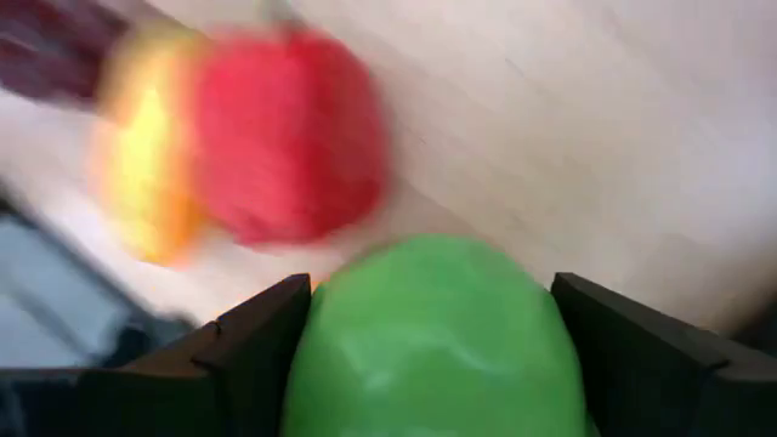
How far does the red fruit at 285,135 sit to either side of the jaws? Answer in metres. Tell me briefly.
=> 0.047 m left.
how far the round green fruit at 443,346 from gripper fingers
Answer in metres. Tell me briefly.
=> 0.035 m, roughly.
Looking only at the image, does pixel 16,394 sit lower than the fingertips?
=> Yes.
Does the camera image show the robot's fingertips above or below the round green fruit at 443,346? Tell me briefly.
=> In the camera image, the robot's fingertips are above the round green fruit at 443,346.
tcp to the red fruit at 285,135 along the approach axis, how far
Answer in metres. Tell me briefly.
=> About 0.043 m, forward only.
